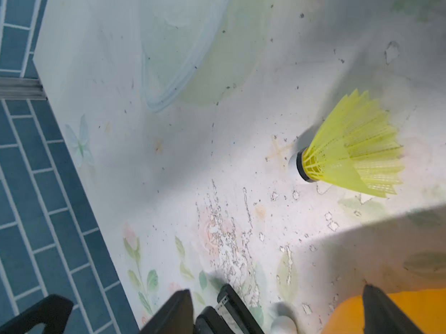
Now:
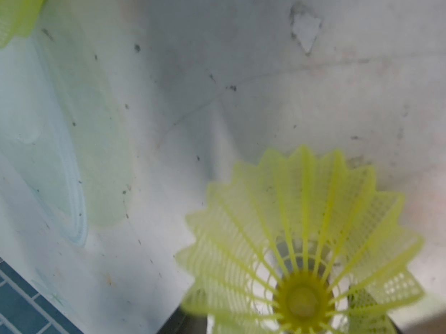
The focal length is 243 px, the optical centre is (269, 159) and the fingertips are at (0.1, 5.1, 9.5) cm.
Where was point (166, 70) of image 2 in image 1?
[311, 34]
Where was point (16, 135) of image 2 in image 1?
[165, 16]
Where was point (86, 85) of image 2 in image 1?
[252, 15]
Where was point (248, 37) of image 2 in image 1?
[364, 42]
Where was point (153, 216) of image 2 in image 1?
[239, 110]
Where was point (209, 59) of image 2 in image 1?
[338, 41]
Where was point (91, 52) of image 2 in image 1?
[270, 2]
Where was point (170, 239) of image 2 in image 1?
[241, 130]
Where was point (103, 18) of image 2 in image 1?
out of view
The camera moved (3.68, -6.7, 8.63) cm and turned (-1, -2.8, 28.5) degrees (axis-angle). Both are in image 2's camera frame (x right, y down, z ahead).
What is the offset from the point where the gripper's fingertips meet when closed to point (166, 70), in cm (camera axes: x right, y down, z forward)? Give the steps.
In image 1: (311, 34)
Lens distortion: small, but non-square pixels can throw off triangulation
Depth by eye ≈ 10.3 cm
Right of the camera ≈ -4.4 cm
Down from the camera ≈ -3.6 cm
From the fingertips = (right, down, depth) - fingertips = (-4.4, -3.6, 10.3) - (0.1, 5.1, 9.5) = (-4.5, -8.7, 0.8) cm
Between the fingers? no
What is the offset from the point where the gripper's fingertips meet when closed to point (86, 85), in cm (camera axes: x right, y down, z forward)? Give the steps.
In image 1: (252, 15)
Lens distortion: small
Corrected for the turn = (252, 15) rotated by (1, 2.8, -28.5) degrees = (196, 34)
Disparity in x = 196 - 86 = 110 px
Pixels from centre = 196 - 269 = -73 px
Depth = (focal length × move right - pixels from centre × move ahead) / disparity = (243 × 3.68 - (-73) × 8.63) / 110 = (894.24 - (-629.99)) / 110 = 1524.23 / 110 = 13.9 cm
Right of the camera ≈ -10.6 cm
Down from the camera ≈ -4.0 cm
From the fingertips = (right, down, depth) - fingertips = (-10.6, -4.0, 13.9) - (0.1, 5.1, 9.5) = (-10.7, -9.1, 4.4) cm
Between the fingers? no
